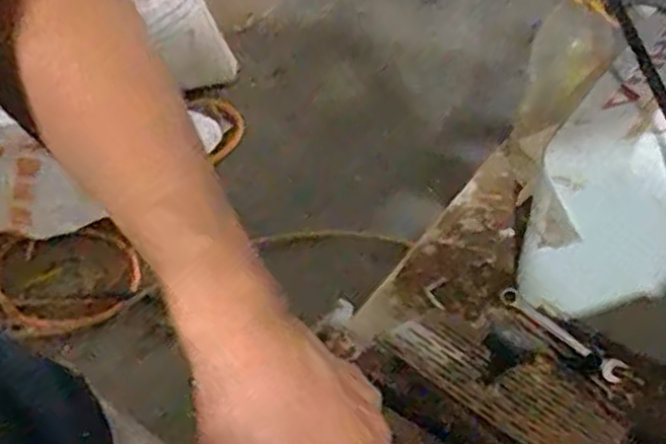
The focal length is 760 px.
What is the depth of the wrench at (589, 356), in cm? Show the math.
Edges: (499, 297), (621, 379)
Physical size parallel to the image plane ≈ 16.0 cm
Apparent size = √((621 - 499)² + (379 - 297)²) = 147 px
Distance from the camera = focal length × physical size / apparent size = 760 × 16.0 / 147 = 82.7 cm
